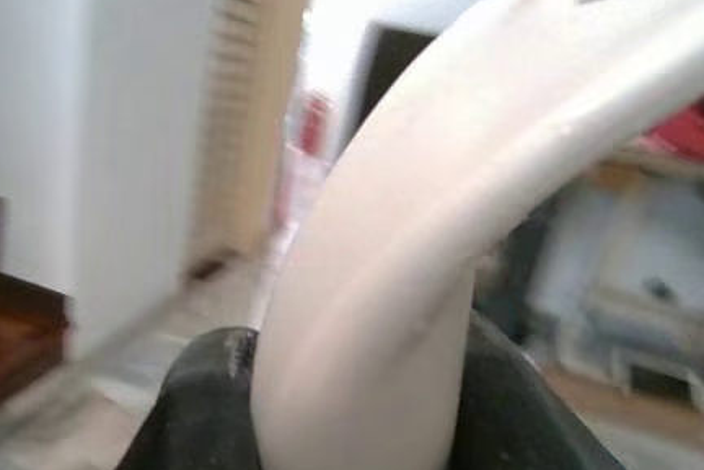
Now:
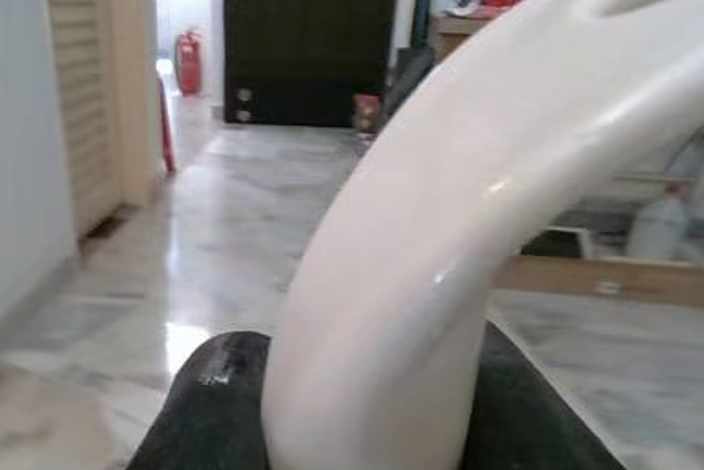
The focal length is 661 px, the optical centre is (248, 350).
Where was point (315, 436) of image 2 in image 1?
moved
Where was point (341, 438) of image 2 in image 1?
moved
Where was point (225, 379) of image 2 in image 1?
on the gripper
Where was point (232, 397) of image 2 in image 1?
on the gripper
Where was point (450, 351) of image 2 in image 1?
on the gripper
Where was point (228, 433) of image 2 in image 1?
on the gripper
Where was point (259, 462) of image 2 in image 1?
on the gripper
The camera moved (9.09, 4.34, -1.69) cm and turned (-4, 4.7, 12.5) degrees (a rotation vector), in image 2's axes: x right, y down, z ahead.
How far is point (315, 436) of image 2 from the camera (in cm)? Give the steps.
Same point in image 1: it moved, so can't triangulate
Depth by eye ≈ 5.9 cm
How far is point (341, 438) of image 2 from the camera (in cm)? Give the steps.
Same point in image 1: it moved, so can't triangulate
Depth by eye ≈ 5.9 cm
